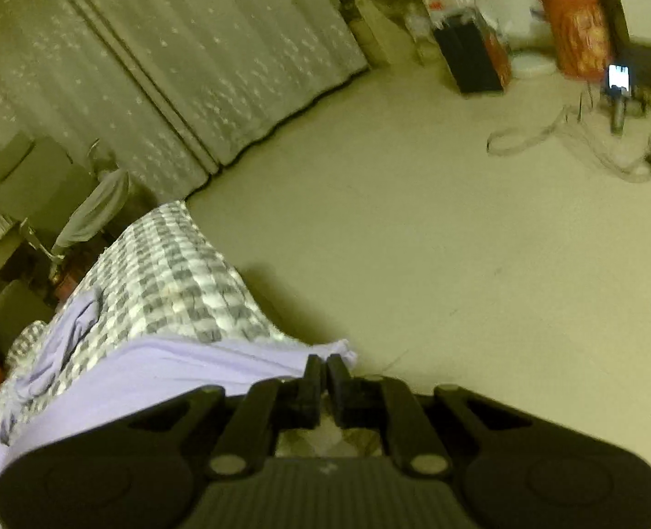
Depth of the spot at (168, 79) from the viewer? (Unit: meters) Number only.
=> 1.549
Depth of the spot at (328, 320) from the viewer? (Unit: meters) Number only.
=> 0.731
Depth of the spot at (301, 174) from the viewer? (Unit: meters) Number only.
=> 1.333
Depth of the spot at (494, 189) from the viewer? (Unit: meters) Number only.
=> 0.730
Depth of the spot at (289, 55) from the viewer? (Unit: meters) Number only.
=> 1.763
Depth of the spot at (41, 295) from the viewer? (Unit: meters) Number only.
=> 1.571
